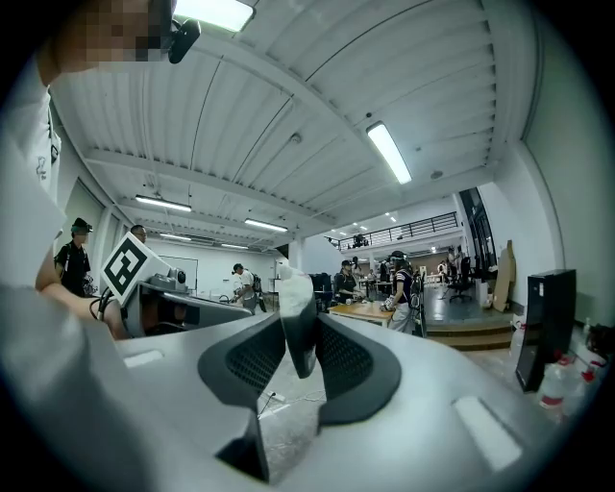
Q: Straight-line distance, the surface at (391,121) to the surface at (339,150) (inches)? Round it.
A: about 30 in
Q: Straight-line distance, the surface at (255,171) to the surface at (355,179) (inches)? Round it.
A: about 68 in
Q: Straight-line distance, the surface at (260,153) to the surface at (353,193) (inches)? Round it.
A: about 77 in
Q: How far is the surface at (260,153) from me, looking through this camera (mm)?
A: about 1799 mm
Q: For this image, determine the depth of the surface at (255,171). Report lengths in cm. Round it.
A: about 216 cm
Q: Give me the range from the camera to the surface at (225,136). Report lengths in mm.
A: about 1449 mm
